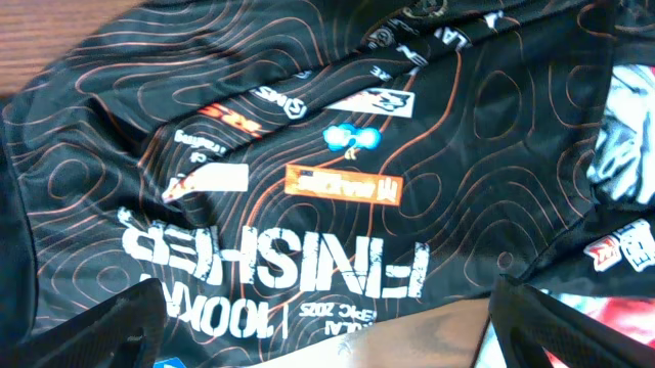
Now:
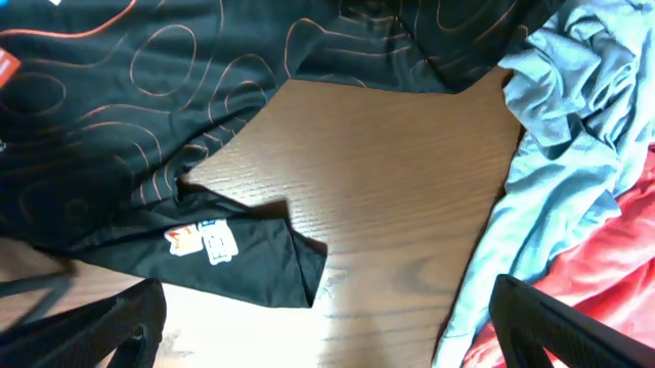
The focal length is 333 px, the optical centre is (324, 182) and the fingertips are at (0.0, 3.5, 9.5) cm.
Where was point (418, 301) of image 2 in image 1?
[435, 359]
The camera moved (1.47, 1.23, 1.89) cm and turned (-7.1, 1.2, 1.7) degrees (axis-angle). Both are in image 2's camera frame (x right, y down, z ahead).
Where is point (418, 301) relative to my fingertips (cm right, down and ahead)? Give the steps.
In image 1: (435, 359)
Lens distortion: small
With the camera's turn undone = (435, 359) rotated by (7.1, -1.2, -1.7) degrees = (426, 305)
Shift in x = 426 - 418 = 8 px, too small to triangulate
Depth ≈ 32.0 cm
Right of the camera = (x - centre x) · depth / focal length = (418 - 324) · 32.0 / 333 = 9.0 cm
Down from the camera = (y - centre y) · depth / focal length = (301 - 182) · 32.0 / 333 = 11.4 cm
Offset = (right, down, depth) - fingertips = (9.0, 11.4, 32.0) - (0.0, 3.5, 9.5) = (9.0, 7.9, 22.5) cm
Would the fingertips close on that exact spot? no
